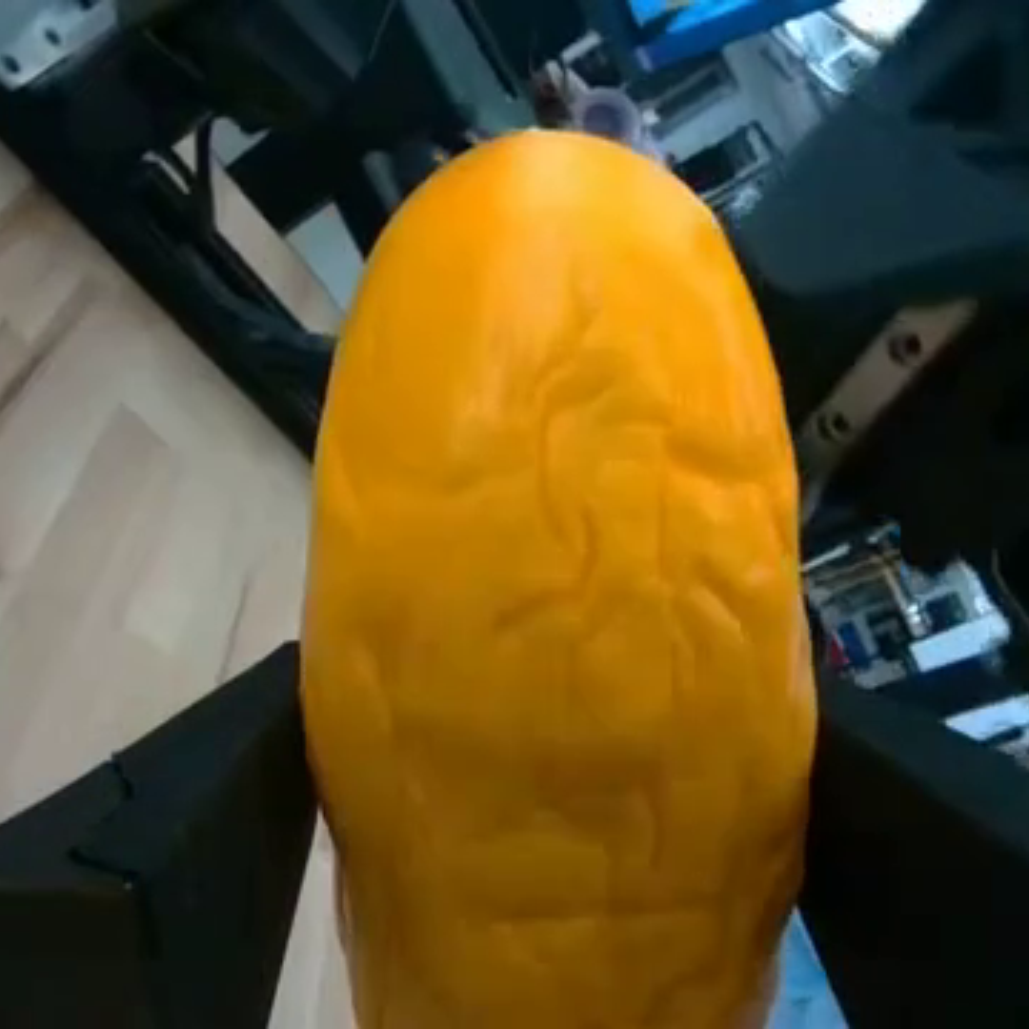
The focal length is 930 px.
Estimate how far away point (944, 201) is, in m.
0.106
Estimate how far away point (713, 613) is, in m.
0.075
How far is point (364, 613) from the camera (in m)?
0.079
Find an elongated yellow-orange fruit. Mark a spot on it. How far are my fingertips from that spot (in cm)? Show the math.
Where the fingertips would meet: pixel (537, 685), depth: about 11.0 cm
Elongated yellow-orange fruit: pixel (561, 704), depth: about 7.4 cm
Forward = object depth - fingertip depth = 7.4 - 11.0 = -3.6 cm
Right of the fingertips: about -0.1 cm
Down from the fingertips: about -0.5 cm
Total distance = sqrt(forward^2 + right^2 + down^2) = sqrt((-3.6)^2 + (-0.1)^2 + (-0.5)^2) = 3.6 cm
